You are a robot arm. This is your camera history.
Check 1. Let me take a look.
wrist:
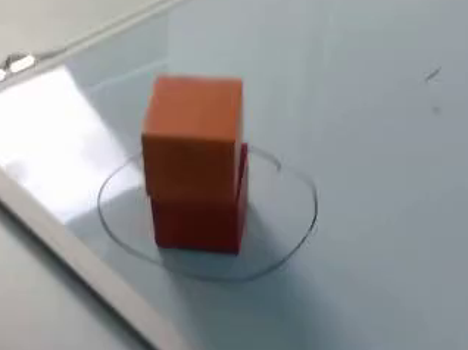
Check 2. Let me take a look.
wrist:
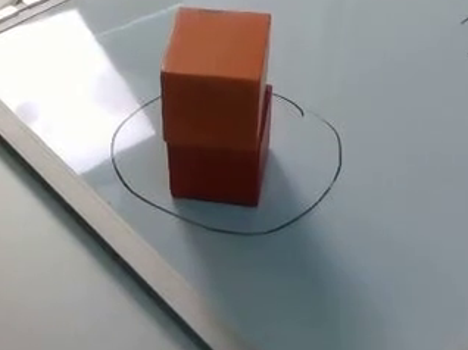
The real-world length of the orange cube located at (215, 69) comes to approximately 7cm.
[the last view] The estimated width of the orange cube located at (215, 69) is 5cm.
